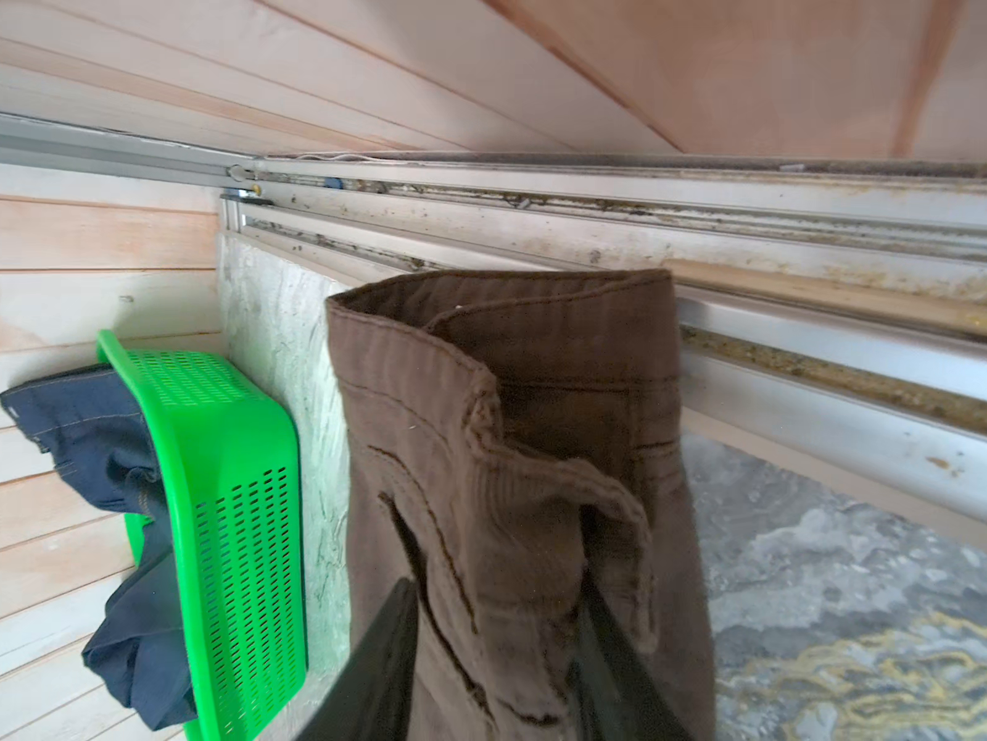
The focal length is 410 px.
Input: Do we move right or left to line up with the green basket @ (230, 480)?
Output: left
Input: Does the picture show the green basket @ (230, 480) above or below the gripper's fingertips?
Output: above
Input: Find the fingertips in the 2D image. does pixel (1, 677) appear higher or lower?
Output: lower
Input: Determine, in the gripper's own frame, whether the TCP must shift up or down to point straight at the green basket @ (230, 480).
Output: down
